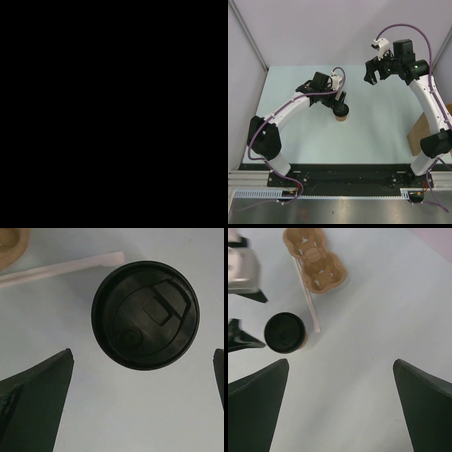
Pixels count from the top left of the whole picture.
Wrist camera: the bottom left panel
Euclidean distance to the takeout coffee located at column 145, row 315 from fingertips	4 cm.
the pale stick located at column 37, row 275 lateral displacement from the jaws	11 cm left.
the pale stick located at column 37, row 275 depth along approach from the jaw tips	13 cm.
